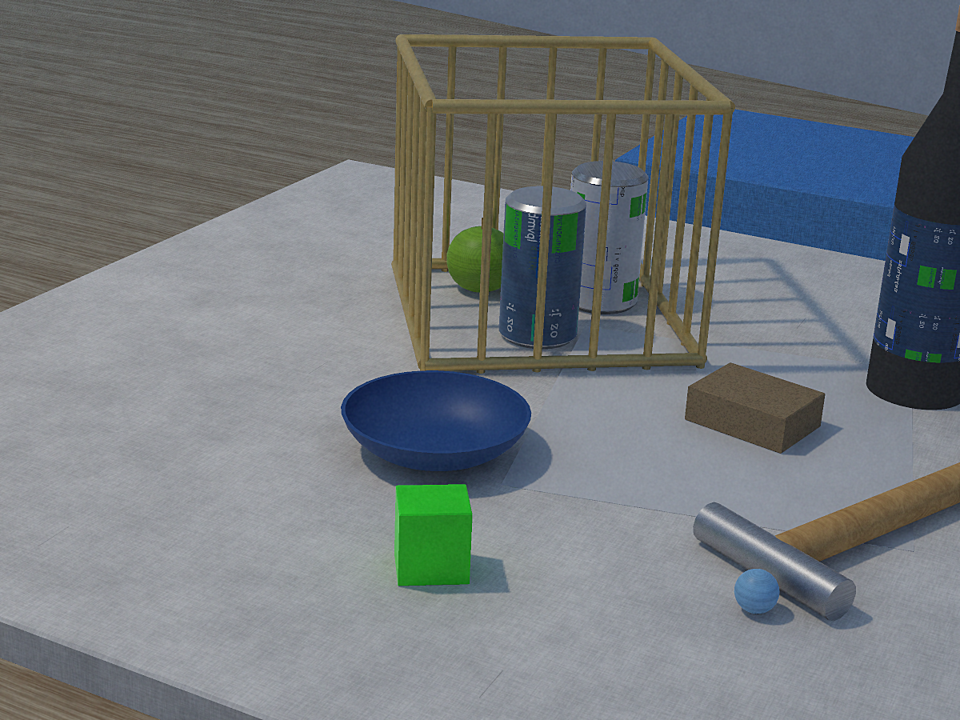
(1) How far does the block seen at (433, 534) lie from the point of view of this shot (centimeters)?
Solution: approximately 88.5 centimetres
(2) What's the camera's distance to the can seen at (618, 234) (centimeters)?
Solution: approximately 128.0 centimetres
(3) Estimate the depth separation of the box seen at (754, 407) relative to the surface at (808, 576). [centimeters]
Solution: approximately 19.8 centimetres
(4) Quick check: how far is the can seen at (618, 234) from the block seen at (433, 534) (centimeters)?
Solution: approximately 47.1 centimetres
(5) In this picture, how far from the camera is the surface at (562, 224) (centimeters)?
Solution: approximately 119.1 centimetres
